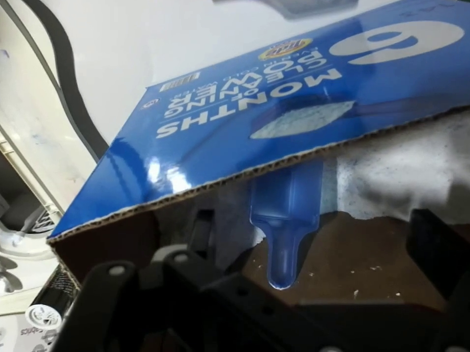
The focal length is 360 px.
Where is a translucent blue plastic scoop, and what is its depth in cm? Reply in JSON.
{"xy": [286, 189], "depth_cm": 31.0}
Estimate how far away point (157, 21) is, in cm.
34.6
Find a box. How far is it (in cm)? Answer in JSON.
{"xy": [428, 56], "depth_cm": 19.6}
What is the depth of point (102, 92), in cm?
37.9
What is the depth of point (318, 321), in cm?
8.8
